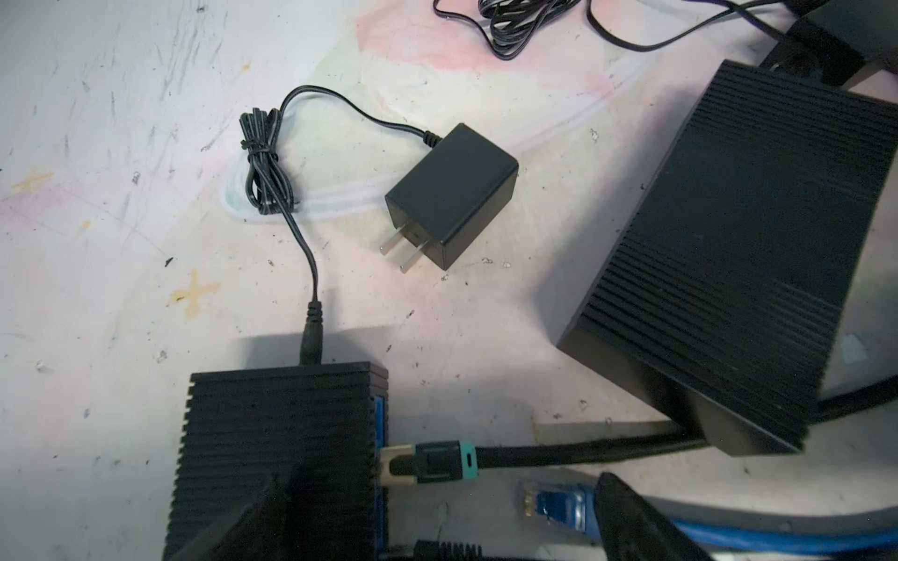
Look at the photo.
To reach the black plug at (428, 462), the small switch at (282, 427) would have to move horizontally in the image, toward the right.
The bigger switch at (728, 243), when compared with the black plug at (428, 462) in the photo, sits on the right.
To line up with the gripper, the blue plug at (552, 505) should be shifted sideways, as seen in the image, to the left.
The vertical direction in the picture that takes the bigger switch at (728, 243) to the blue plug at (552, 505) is down.
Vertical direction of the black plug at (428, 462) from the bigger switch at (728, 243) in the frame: down
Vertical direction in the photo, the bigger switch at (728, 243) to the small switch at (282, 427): down.
